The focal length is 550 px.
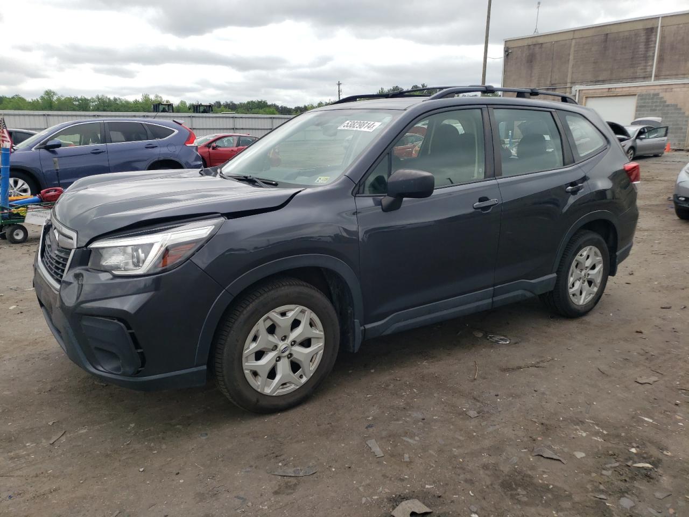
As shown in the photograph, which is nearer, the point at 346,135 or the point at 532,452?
the point at 532,452

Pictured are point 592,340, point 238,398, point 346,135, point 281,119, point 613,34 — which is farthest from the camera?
point 613,34

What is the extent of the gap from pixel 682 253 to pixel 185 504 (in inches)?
280

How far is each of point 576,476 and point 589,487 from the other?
0.29 ft

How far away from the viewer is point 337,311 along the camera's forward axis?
342cm

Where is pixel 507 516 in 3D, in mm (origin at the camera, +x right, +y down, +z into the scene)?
(701, 1111, 2354)

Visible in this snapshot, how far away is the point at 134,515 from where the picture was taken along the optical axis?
2365 mm

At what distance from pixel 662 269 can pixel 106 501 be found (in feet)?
21.0

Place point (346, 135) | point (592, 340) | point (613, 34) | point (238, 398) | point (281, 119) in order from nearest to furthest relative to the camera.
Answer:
point (238, 398) → point (346, 135) → point (592, 340) → point (281, 119) → point (613, 34)

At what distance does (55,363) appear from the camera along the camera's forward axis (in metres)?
3.88

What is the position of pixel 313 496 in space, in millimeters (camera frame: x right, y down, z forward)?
(-141, 1079, 2482)

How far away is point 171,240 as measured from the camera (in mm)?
2713

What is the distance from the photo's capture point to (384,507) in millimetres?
2400

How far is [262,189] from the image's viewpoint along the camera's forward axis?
326 centimetres

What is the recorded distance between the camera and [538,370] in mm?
3811

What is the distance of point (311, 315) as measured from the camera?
314cm

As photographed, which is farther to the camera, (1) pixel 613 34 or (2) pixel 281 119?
(1) pixel 613 34

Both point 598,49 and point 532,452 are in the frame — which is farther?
point 598,49

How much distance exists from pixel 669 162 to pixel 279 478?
77.4ft

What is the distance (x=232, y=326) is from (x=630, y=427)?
2301mm

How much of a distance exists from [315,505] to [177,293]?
119 centimetres

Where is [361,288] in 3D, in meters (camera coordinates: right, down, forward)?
(0.11, 0.19, 3.33)

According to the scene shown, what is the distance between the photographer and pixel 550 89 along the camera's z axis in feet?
166
